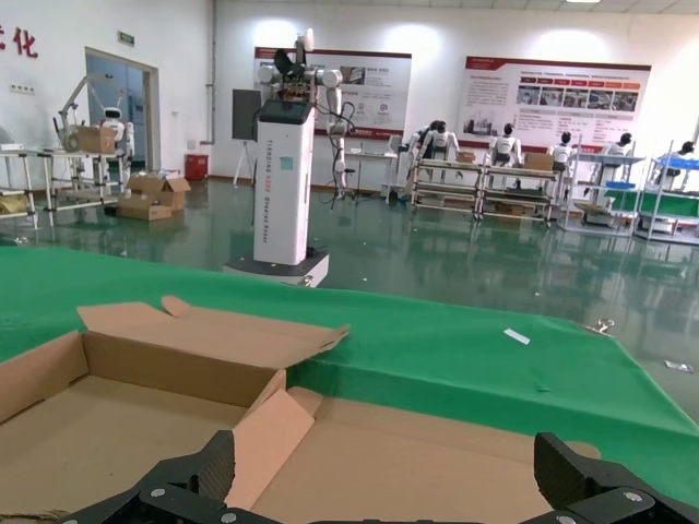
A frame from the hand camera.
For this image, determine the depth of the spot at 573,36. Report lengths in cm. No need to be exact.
580 centimetres
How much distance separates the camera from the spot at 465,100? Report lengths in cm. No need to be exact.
624 centimetres
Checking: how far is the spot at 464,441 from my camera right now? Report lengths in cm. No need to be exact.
43 centimetres
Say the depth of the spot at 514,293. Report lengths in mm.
3279 millimetres
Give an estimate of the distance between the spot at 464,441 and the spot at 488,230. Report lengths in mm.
5101 millimetres
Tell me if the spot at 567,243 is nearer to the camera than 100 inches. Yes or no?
no
